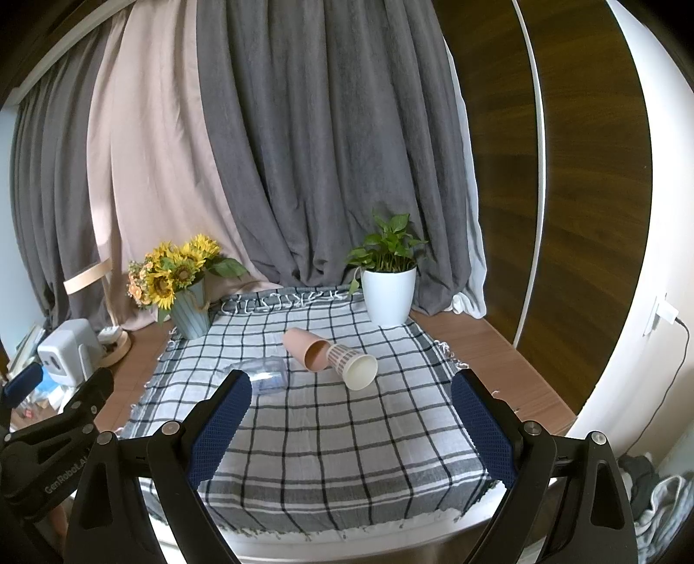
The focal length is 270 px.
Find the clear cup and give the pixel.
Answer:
(268, 375)

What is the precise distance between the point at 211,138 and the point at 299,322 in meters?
0.591

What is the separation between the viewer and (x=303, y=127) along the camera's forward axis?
585 millimetres

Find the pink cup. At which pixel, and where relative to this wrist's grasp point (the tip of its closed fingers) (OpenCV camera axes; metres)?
(306, 347), offset (-0.087, 0.059, 0.382)

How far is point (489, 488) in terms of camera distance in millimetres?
293

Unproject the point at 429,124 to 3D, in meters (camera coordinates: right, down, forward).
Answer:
(0.186, -0.413, 0.521)

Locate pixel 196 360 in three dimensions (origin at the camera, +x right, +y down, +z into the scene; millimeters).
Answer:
(-383, 154, 572)

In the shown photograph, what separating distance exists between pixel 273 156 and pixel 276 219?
0.176 metres

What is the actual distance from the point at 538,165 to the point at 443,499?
24.26 inches

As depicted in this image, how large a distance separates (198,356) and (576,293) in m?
0.836

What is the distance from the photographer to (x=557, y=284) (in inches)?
15.84

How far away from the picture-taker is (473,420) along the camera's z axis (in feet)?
0.284

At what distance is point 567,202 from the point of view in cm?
33.6

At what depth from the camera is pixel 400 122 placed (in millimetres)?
558

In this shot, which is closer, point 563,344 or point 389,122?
point 563,344

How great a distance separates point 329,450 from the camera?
36.7cm

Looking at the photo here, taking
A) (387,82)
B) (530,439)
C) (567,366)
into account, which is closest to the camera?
(530,439)

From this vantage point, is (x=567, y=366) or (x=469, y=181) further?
(x=469, y=181)

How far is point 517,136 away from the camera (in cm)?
41.1
